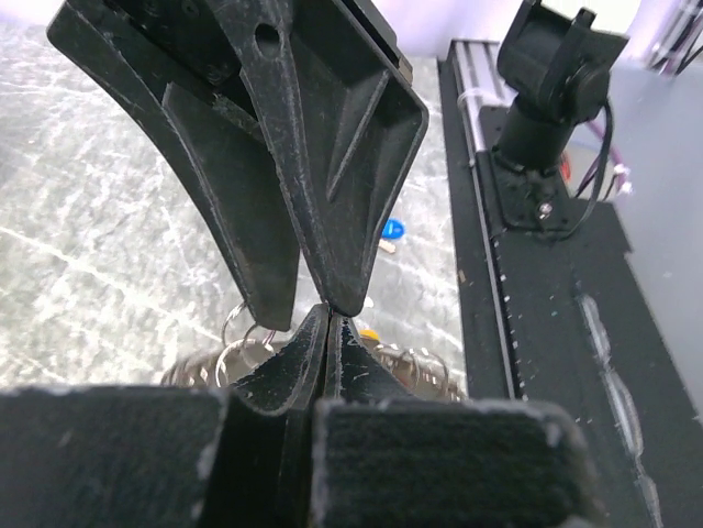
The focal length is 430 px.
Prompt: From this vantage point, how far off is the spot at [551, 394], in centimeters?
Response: Approx. 29.1 centimeters

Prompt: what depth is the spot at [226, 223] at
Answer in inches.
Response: Approx. 5.7 inches

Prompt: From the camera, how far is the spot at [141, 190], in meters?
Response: Approx. 0.402 meters

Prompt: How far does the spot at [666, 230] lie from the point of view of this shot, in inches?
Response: Approx. 15.6 inches

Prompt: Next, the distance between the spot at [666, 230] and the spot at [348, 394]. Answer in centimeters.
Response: Approx. 43.7 centimeters

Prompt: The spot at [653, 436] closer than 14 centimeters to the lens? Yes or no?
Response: No

